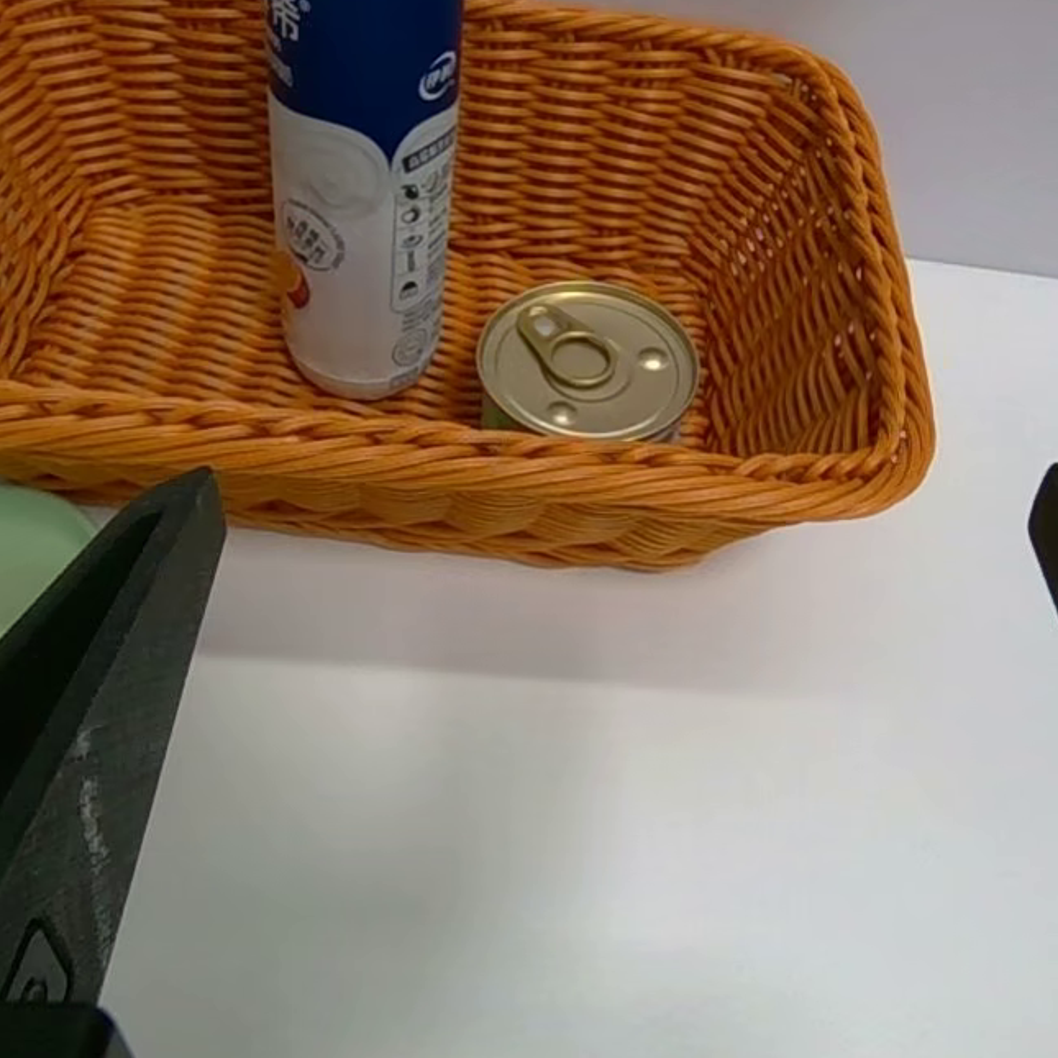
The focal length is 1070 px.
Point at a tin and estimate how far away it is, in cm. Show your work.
Pixel: (584, 348)
Edge pixels: (479, 350), (697, 370)
Size in pixels = sqrt((697 - 479)^2 + (370 - 350)^2) = 219 px
Real size ≈ 6.6 cm
Distance = focal length * real size / size in pixels = 1070 * 6.6 / 219 = 32.2 cm
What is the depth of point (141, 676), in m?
0.100
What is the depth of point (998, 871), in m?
0.308
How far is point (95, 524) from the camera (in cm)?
33.1
